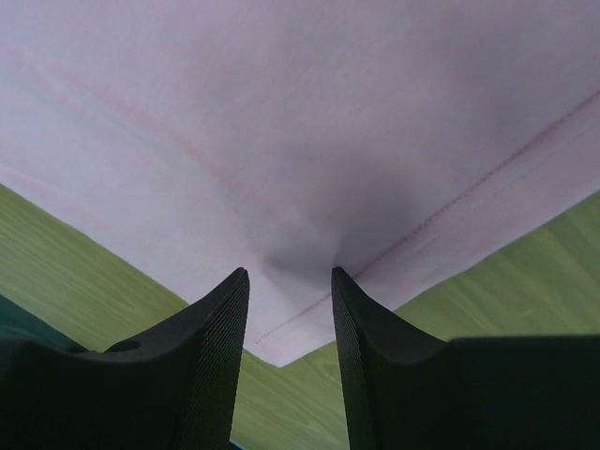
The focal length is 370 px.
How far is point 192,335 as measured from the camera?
0.082 metres

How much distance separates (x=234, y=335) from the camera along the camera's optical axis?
0.376ft

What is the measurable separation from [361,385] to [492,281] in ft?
0.288

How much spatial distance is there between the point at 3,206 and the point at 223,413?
0.601ft

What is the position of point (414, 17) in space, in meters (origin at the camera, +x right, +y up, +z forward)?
(0.027, 0.051, 0.089)

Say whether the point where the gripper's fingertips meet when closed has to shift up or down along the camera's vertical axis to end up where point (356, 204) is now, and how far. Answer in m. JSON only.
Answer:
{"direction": "up", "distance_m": 0.027}

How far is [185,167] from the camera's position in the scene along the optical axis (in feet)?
0.465

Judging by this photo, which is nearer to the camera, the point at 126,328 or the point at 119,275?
the point at 119,275

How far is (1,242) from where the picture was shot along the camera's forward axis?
225 mm

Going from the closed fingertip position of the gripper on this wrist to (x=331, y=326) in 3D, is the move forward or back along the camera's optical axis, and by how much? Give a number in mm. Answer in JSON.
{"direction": "forward", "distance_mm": 30}

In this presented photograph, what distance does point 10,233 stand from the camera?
8.46 inches

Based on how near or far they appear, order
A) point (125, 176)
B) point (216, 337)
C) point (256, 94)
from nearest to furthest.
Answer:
point (216, 337), point (256, 94), point (125, 176)

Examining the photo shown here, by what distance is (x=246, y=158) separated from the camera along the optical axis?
0.131 metres

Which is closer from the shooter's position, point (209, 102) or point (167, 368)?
point (167, 368)

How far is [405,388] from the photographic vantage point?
0.161ft

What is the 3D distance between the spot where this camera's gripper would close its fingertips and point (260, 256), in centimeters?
1.9

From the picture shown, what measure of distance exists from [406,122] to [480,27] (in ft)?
0.094

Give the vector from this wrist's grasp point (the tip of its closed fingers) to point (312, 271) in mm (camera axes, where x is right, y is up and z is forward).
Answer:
(10, 1, 9)

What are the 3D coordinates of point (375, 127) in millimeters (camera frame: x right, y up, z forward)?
(22, 30, 110)

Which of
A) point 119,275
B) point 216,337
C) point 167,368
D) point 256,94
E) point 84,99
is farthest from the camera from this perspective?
point 119,275

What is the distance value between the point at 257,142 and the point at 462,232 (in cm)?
7.5

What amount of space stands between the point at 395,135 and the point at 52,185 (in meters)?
0.158

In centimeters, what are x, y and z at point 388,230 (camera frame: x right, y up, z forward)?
(3.1, -0.1, 13.2)

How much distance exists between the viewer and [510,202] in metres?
0.112

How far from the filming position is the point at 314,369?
0.699 feet

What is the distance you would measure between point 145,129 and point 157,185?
0.082ft

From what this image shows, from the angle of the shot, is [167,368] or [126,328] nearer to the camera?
[167,368]
